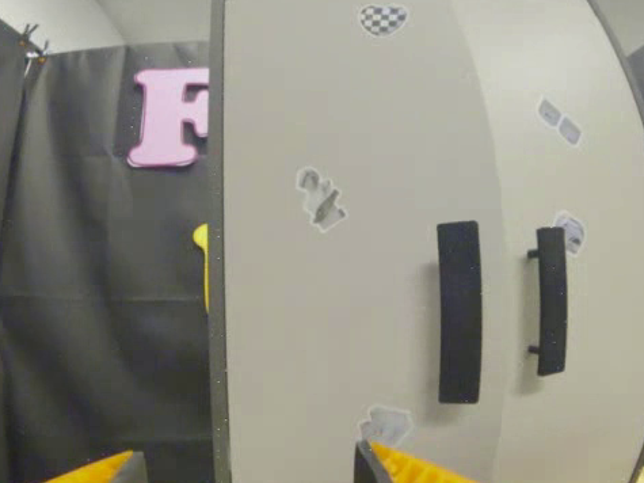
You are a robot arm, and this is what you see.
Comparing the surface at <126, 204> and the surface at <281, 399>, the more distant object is the surface at <126, 204>.
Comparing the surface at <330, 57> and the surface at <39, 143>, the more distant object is the surface at <39, 143>.
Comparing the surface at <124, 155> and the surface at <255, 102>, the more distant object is the surface at <124, 155>.
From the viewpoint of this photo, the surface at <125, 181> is 108.9 centimeters away.
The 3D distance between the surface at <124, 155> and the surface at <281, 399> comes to 98.5 centimeters.
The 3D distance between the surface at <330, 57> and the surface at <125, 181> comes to 88.8 centimeters.
